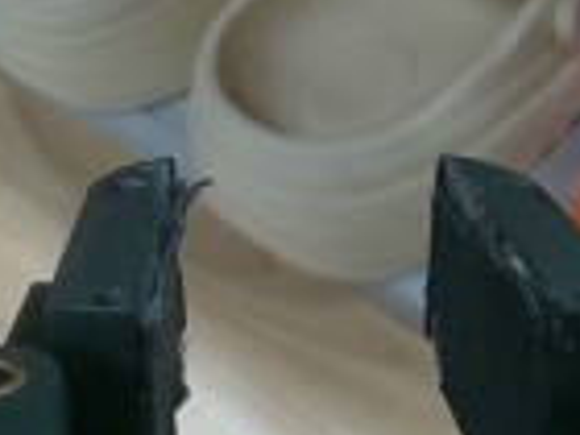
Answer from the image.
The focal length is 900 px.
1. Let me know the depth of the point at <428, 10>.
26.8 cm.
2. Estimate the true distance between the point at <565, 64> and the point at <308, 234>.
8.5 cm.
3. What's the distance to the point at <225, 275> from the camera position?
27.5 cm.
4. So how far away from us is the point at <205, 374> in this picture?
25.7 cm.
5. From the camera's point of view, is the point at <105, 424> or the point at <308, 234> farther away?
The point at <308, 234>.
